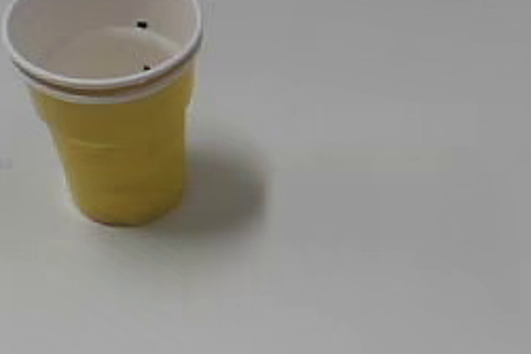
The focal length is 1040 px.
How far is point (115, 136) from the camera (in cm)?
37.5
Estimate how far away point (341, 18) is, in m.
0.505
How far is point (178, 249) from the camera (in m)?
0.415
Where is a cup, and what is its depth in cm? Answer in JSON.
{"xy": [102, 39], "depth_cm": 40.7}
